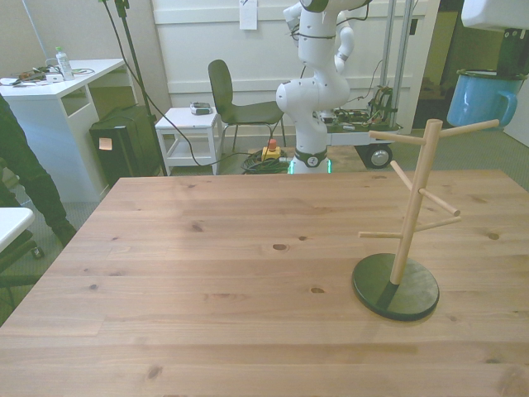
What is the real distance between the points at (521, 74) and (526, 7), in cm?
8.8
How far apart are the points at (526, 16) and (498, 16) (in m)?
0.05
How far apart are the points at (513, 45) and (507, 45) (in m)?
0.01
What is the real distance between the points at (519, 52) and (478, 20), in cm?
8.9
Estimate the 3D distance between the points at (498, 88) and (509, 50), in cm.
5.5
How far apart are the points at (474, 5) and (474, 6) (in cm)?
0.2
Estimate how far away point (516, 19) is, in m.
0.43
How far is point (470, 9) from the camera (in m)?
0.44
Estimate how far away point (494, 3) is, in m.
0.42
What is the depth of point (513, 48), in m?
0.46
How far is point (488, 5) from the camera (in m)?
0.42
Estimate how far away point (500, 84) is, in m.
0.49
